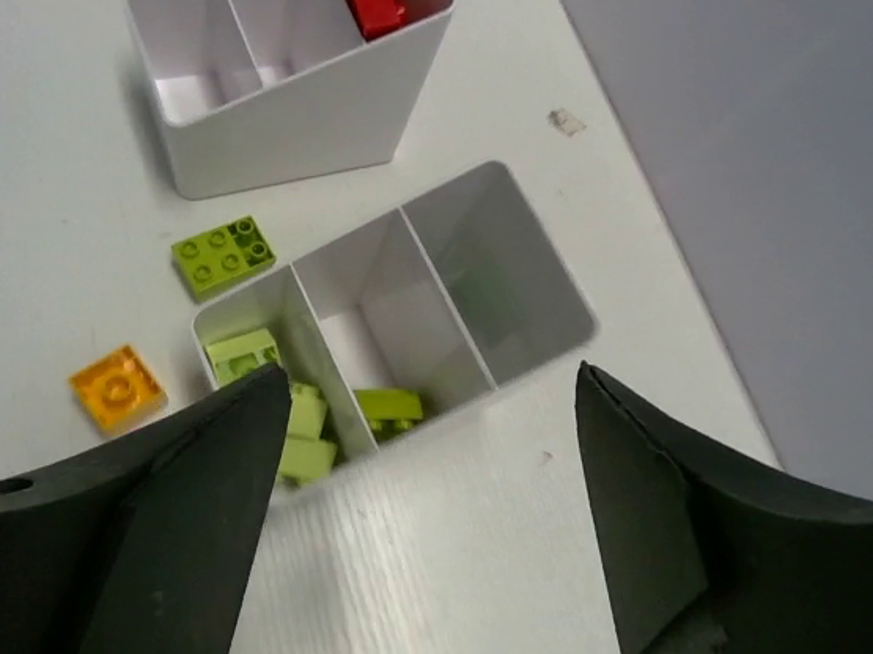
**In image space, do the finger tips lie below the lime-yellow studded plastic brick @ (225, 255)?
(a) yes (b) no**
(a) yes

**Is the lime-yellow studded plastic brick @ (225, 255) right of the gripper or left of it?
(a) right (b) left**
(b) left

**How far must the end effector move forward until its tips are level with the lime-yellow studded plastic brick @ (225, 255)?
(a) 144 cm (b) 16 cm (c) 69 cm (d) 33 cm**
(b) 16 cm

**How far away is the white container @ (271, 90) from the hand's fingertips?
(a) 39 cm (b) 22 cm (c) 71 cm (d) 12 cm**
(b) 22 cm

